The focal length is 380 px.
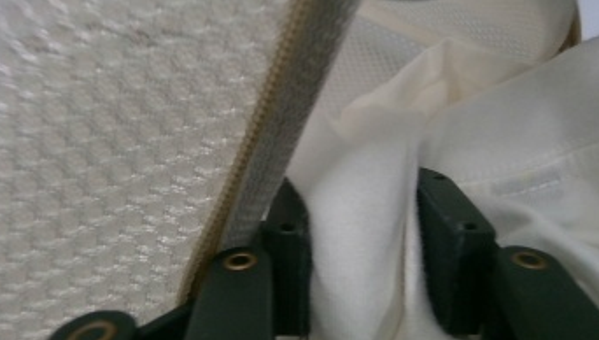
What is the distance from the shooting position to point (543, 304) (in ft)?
0.181

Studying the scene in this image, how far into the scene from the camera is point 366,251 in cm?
7.9

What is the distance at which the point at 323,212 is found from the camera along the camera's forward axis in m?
0.082

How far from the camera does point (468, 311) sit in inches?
2.73

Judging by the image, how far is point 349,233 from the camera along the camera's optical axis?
3.13 inches

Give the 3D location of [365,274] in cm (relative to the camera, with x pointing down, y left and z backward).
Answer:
(2.2, -1.4, -7.7)

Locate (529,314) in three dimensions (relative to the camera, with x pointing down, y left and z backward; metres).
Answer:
(0.022, -0.034, -0.054)

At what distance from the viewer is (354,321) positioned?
0.076 metres

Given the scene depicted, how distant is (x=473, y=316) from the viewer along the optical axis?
7.0 cm

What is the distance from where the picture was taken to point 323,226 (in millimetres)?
81
